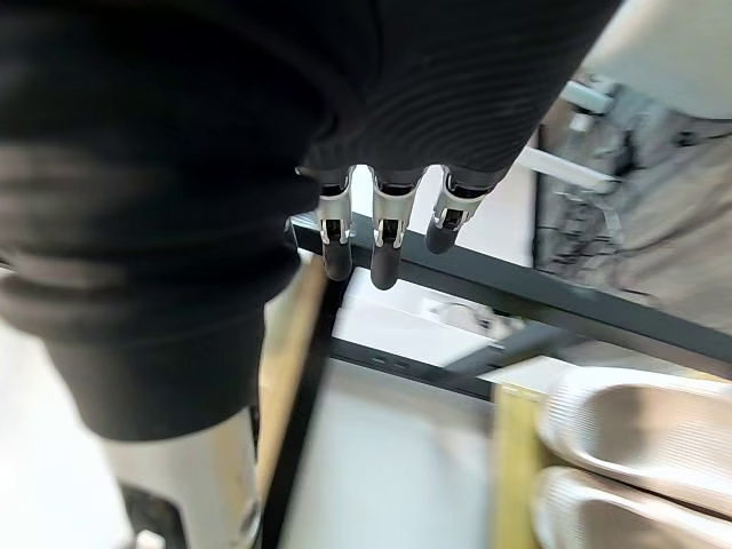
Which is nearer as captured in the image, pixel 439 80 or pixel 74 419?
pixel 439 80

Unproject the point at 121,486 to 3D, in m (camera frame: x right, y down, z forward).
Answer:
(-0.044, 0.038, 0.065)

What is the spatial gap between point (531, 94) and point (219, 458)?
89 millimetres

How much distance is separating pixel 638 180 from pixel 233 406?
1.208 meters

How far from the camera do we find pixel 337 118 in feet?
0.180

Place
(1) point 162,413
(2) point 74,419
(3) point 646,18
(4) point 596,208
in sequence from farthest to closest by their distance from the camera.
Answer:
(4) point 596,208 > (3) point 646,18 > (2) point 74,419 > (1) point 162,413

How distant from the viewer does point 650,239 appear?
2.782 ft

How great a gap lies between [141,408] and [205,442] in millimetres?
14

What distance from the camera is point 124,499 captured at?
67 millimetres

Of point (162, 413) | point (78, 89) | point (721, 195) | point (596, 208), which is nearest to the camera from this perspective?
point (78, 89)

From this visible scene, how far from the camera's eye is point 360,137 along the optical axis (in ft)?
0.214

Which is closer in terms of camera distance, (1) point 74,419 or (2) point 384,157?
(2) point 384,157

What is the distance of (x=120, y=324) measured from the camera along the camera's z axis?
0.158 feet

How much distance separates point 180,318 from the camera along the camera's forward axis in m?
0.051

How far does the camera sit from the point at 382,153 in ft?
0.235

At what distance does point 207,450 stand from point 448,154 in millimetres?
77

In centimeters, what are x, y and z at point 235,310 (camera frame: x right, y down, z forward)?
(-1.9, 0.4, 5.5)

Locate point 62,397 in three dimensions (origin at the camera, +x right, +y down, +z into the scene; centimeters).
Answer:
(-34.6, 13.0, 40.4)

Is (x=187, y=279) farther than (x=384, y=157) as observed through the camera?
No

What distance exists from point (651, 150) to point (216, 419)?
1.241 m

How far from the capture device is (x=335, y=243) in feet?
0.548

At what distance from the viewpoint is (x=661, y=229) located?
82.7 centimetres

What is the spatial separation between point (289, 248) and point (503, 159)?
55 millimetres
